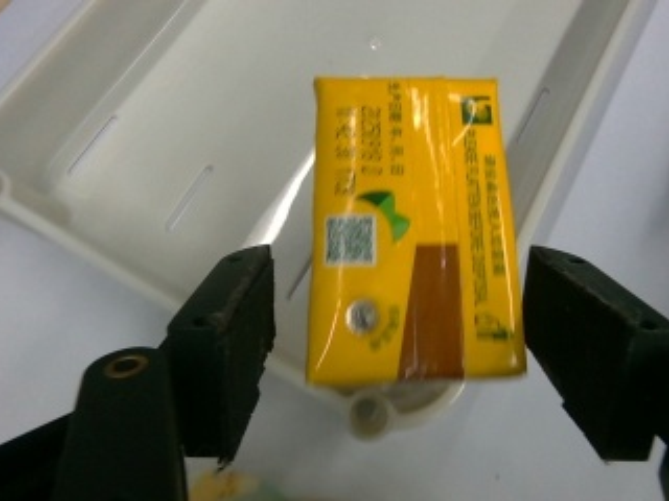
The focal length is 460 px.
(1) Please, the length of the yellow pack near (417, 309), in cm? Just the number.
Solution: 6.7
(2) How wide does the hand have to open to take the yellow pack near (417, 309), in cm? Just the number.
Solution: 4.3
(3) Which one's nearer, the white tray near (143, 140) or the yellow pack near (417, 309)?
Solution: yellow pack
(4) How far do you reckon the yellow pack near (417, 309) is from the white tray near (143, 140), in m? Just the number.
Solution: 0.176
